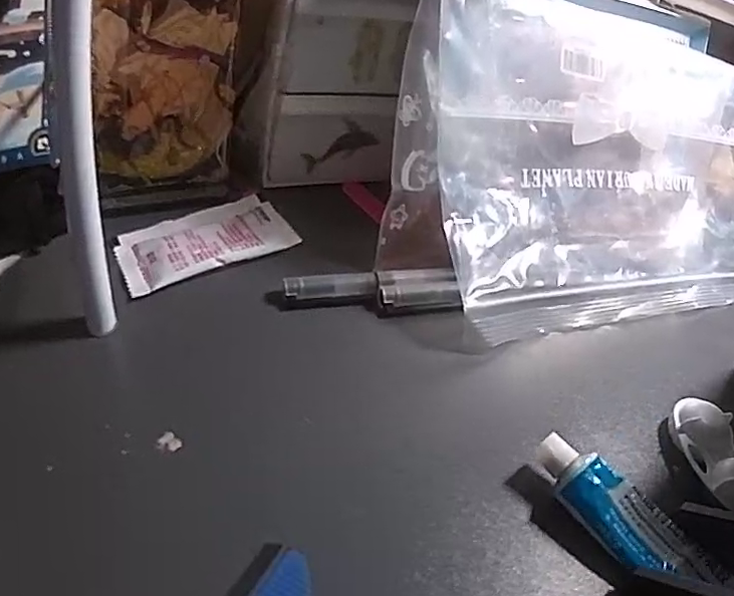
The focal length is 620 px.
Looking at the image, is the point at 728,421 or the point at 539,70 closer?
the point at 728,421

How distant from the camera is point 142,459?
0.20m

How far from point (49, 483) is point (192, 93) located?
18.8 centimetres

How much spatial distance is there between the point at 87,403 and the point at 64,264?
0.09 m

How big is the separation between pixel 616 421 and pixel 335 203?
7.31 inches

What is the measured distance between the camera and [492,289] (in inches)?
10.41

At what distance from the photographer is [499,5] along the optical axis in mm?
261

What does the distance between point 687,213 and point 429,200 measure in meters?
0.16

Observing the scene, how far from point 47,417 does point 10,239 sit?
11.5 centimetres

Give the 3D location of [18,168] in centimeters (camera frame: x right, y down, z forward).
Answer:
(-13.2, -5.1, 19.9)

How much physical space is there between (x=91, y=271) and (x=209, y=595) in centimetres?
12.6

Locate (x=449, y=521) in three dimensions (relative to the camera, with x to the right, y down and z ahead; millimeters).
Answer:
(26, 76, 200)

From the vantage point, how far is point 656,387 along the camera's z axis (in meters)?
0.26

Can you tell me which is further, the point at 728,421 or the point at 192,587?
the point at 728,421

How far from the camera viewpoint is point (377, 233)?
318 mm

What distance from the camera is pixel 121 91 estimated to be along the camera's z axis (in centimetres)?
27.4

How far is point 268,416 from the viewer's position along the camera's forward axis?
0.739 feet

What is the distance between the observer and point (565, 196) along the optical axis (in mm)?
287

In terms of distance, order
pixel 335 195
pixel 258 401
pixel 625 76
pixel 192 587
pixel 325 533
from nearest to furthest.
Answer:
pixel 192 587 < pixel 325 533 < pixel 258 401 < pixel 625 76 < pixel 335 195

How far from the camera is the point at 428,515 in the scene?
0.20 meters

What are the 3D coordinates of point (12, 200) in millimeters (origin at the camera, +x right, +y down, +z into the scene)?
(-179, -53, 268)

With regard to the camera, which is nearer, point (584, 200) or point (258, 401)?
point (258, 401)

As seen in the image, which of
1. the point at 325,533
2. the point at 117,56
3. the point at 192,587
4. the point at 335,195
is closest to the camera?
the point at 192,587
